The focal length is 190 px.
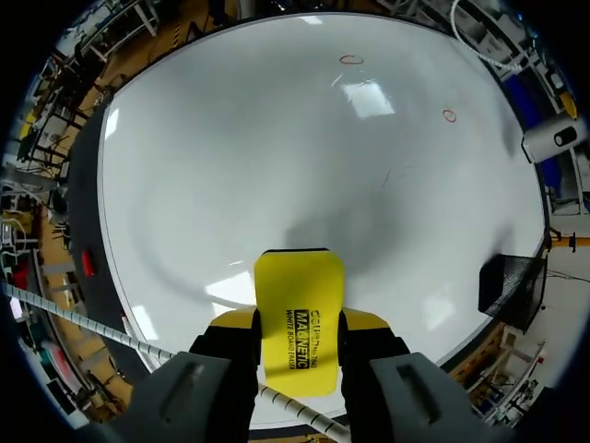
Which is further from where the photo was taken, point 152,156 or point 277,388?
point 152,156

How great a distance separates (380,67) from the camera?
17.3 cm

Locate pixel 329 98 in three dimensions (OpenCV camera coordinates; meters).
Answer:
(0.031, -0.133, 0.170)

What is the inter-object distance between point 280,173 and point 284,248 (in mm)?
66

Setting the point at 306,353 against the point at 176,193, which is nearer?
the point at 306,353

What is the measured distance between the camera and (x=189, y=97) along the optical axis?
0.547ft

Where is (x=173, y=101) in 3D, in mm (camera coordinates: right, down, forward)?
(-156, -153, 166)

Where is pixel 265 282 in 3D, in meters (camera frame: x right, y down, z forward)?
(-0.017, 0.029, 0.094)

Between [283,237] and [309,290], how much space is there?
7.6cm

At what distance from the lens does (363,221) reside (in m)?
0.167

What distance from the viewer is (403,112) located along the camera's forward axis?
172mm

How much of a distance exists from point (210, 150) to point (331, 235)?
14.0cm

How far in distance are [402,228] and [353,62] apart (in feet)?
0.686

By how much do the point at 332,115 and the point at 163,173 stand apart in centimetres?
18.4

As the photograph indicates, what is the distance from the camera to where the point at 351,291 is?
0.165m

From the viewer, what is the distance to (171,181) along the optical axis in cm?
16.3

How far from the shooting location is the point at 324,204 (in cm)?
16.6

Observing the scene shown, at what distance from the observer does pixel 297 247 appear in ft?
0.539

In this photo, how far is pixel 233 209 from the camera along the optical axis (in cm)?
16.4

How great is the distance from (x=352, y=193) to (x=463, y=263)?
6.61 inches

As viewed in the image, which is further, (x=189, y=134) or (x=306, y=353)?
(x=189, y=134)
